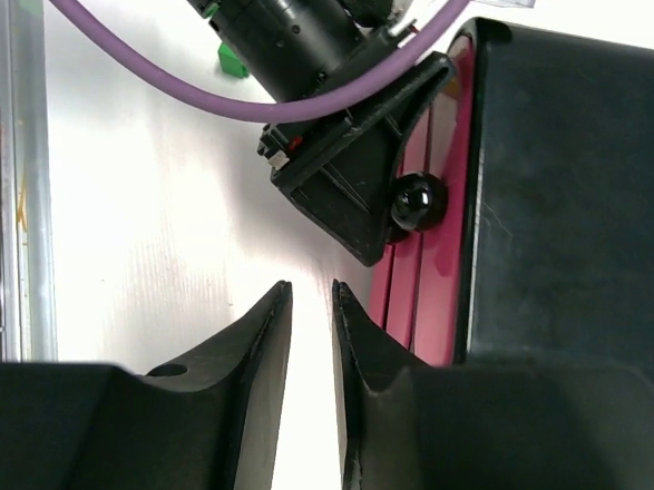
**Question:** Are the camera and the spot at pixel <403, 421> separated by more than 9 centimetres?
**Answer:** No.

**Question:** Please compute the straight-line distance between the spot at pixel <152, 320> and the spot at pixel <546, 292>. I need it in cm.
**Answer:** The distance of the spot at pixel <152, 320> from the spot at pixel <546, 292> is about 28 centimetres.

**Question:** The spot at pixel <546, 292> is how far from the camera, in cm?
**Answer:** The depth of the spot at pixel <546, 292> is 18 centimetres.

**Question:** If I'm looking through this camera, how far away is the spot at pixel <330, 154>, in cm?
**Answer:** The spot at pixel <330, 154> lies at roughly 20 centimetres from the camera.

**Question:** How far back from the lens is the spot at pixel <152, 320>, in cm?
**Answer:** The camera is separated from the spot at pixel <152, 320> by 34 centimetres.

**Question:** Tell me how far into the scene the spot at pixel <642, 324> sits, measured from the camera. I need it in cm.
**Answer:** The spot at pixel <642, 324> has a depth from the camera of 19 centimetres.

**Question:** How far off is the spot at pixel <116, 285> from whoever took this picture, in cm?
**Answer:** The photo places the spot at pixel <116, 285> at a depth of 34 centimetres.

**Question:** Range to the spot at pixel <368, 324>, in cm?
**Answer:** As far as I can tell, the spot at pixel <368, 324> is 10 centimetres from the camera.

